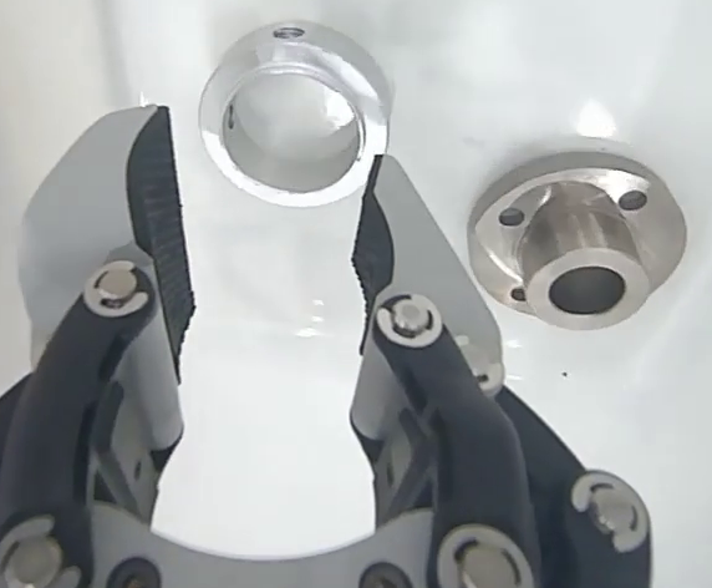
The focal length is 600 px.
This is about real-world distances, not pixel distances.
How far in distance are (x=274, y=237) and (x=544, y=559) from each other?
13.1 cm

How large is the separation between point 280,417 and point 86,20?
18.1 centimetres

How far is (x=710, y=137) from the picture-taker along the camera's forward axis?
161 millimetres

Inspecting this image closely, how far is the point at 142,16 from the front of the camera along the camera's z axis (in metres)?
0.14

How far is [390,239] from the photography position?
10.9 cm

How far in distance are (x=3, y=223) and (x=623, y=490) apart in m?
0.18

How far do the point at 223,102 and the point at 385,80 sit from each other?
43mm

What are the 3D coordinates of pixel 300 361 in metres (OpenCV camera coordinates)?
(-0.022, 0.026, 0.238)

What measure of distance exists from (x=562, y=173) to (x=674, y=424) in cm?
12.8

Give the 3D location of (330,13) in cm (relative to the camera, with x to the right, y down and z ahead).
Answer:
(-0.5, -6.9, 14.0)

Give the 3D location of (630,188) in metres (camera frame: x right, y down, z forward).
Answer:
(0.071, -0.028, 0.165)

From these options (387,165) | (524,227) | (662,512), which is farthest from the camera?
(662,512)

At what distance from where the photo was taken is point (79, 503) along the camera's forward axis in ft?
0.22

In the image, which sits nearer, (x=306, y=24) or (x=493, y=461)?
(x=493, y=461)

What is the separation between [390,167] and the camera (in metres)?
0.12

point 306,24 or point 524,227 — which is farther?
point 524,227

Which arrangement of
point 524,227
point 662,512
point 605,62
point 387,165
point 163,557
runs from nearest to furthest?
point 163,557 < point 387,165 < point 605,62 < point 524,227 < point 662,512

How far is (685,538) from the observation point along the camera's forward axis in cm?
30.6

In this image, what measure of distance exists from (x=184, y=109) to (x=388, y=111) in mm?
58

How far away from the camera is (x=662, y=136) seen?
0.16m

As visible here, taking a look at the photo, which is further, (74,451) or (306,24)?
(306,24)

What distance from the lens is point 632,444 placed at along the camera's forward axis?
0.26 metres

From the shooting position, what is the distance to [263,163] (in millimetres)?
167
